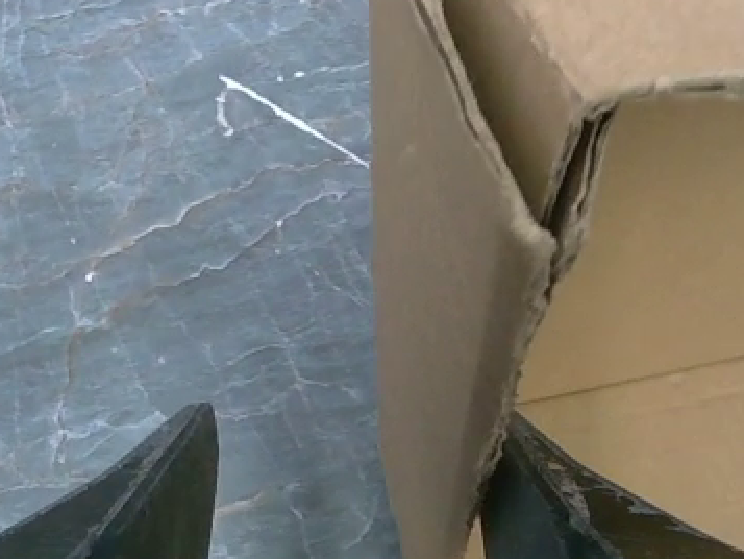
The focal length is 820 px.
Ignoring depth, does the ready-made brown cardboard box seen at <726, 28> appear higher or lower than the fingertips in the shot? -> higher
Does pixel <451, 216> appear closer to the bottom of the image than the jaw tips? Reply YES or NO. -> NO
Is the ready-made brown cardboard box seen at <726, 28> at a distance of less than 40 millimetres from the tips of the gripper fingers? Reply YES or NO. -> NO
